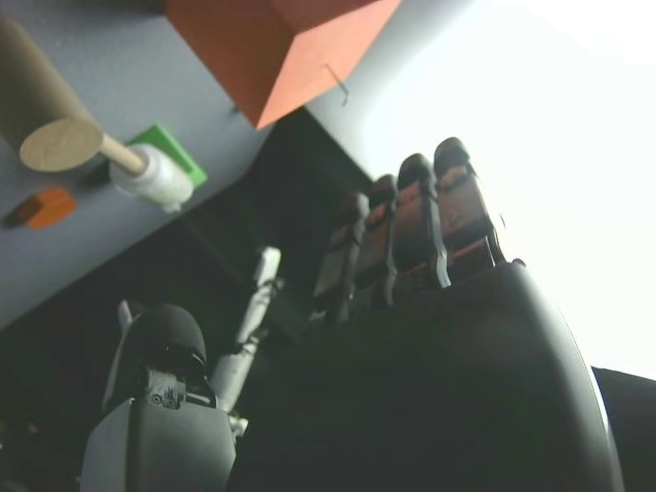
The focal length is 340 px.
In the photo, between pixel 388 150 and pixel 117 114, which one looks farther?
pixel 388 150

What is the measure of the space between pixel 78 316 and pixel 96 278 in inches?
3.30

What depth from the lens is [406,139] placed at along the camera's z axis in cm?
73.6

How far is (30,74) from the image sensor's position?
16.1 centimetres

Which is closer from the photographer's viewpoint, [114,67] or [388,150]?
[114,67]

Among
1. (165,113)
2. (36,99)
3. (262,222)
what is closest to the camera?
(36,99)

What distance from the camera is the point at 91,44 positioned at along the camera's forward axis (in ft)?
0.750

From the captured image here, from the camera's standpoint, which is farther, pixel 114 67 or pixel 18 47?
pixel 114 67

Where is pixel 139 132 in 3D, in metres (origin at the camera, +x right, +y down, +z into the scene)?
(-0.234, -0.144, 0.373)

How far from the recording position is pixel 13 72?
0.518 feet

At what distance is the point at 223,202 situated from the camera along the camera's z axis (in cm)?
88.7

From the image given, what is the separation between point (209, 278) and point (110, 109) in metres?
0.578

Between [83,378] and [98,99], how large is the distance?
64.3cm

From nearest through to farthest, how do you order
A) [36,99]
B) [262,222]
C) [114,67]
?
1. [36,99]
2. [114,67]
3. [262,222]

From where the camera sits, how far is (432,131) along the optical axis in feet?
2.301

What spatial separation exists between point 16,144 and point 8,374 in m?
0.737

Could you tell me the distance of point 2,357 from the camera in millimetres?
623

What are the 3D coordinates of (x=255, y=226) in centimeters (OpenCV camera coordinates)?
(-25.9, -9.7, 91.8)

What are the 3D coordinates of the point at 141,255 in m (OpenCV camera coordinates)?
(-0.474, -0.014, 0.765)

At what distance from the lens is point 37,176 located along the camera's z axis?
307 mm

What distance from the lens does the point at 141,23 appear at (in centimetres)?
24.5

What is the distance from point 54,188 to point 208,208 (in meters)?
0.527

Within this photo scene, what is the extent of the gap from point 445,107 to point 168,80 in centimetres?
50.9
